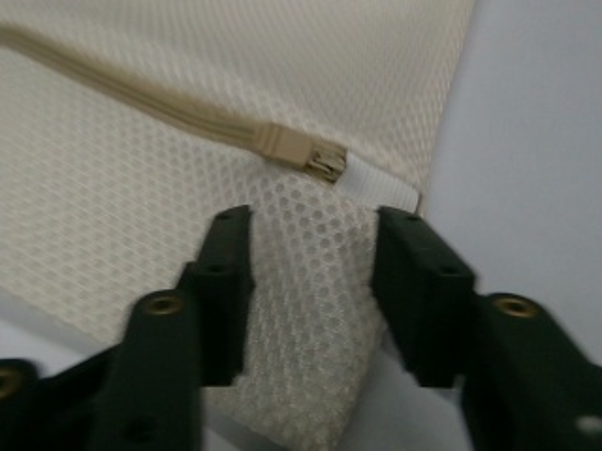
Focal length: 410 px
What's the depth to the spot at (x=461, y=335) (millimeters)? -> 74 millimeters
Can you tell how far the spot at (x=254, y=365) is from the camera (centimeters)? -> 9.2 centimeters
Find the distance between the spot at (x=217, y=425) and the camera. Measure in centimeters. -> 8.7 centimeters
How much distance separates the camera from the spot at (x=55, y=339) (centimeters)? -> 9.2 centimeters
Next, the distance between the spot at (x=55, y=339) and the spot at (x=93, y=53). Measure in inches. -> 4.3 inches
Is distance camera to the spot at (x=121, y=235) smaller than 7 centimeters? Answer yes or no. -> no
